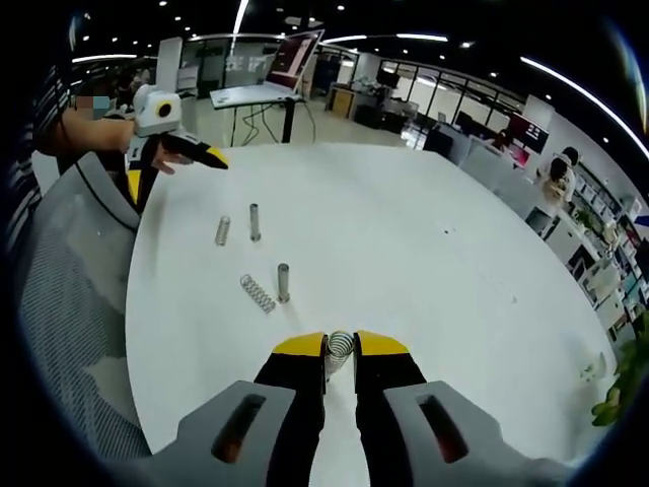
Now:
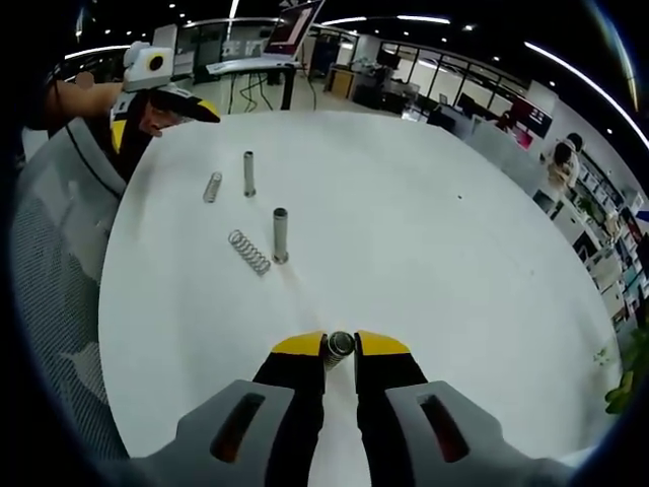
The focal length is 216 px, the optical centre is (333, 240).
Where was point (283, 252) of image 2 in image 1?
[285, 293]
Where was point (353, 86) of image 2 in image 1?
[353, 106]
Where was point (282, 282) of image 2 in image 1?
[285, 319]
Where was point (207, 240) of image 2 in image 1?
[221, 281]
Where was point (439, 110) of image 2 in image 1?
[438, 128]
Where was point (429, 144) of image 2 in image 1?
[423, 174]
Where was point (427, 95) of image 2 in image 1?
[426, 114]
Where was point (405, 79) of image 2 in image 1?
[404, 97]
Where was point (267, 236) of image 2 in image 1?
[272, 279]
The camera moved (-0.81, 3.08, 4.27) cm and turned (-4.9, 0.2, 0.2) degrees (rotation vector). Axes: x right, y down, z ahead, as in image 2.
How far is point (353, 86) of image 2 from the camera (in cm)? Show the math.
Match in image 1: (353, 106)
Lens distortion: too large to triangulate
Depth by eye ≈ 403.0 cm
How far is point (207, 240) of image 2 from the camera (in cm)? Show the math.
Match in image 1: (221, 281)
Lens distortion: too large to triangulate
Depth by eye ≈ 19.8 cm
